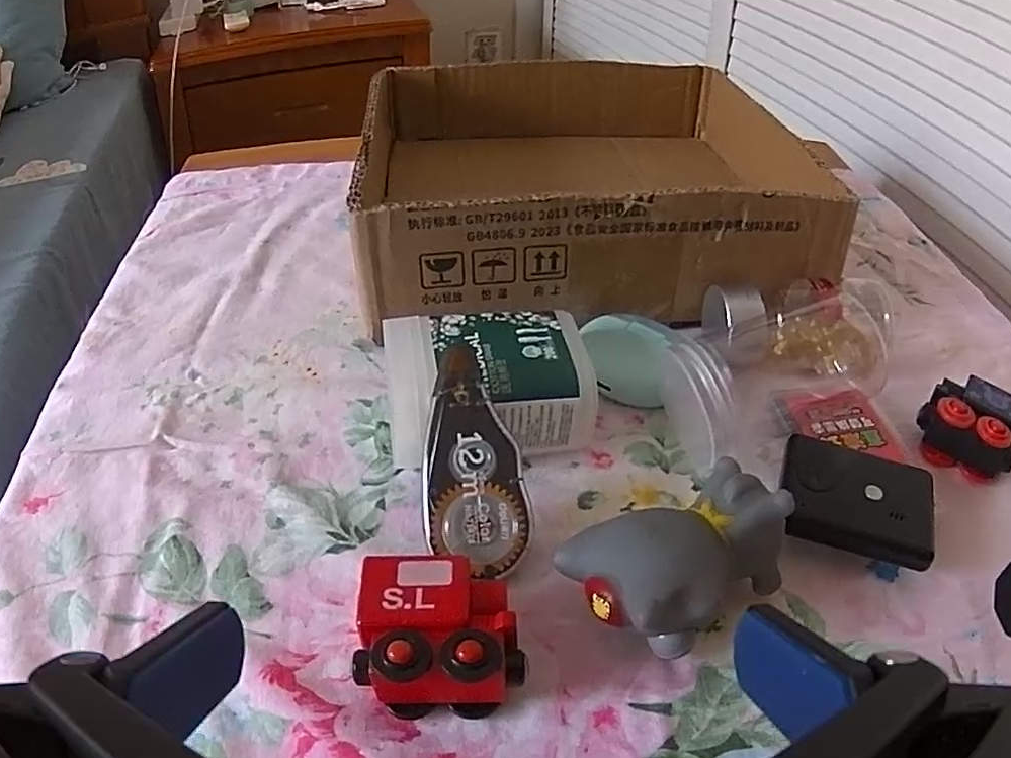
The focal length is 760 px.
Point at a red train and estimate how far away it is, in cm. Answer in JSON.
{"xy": [434, 626], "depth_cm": 22.5}
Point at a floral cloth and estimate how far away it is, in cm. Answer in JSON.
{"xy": [208, 448], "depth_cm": 32.2}
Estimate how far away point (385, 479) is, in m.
0.311
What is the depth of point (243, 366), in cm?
36.1
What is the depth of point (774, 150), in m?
0.424
